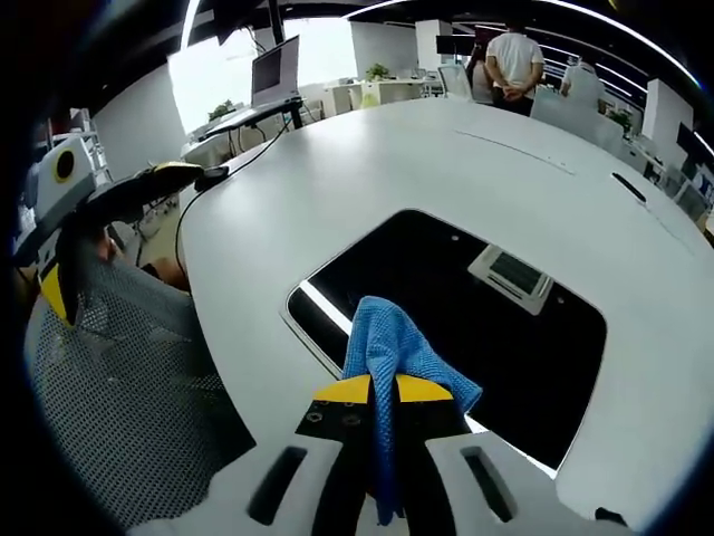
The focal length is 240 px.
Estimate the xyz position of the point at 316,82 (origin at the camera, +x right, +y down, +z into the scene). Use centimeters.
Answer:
(-110.6, -391.3, 360.0)

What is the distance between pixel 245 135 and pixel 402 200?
2.80 metres

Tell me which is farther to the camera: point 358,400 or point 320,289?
point 320,289

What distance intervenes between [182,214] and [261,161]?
0.693 ft

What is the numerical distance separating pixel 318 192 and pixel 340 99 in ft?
15.56

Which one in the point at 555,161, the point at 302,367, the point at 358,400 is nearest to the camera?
the point at 358,400

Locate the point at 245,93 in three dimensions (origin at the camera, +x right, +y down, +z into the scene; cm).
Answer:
(-213.0, -306.3, 274.3)

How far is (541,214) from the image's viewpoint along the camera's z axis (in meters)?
0.21

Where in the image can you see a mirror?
(469, 317)

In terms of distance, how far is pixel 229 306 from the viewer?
18.1cm

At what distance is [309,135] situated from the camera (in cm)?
53.6

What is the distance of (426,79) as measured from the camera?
2.76 m

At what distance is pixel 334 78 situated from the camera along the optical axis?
3.71m

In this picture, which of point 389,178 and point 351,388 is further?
point 389,178

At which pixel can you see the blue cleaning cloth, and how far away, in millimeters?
(392, 348), 112 millimeters

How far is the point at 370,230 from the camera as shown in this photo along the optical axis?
216 mm

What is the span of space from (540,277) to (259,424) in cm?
23.3

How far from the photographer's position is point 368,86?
2.89m

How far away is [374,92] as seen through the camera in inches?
114.16
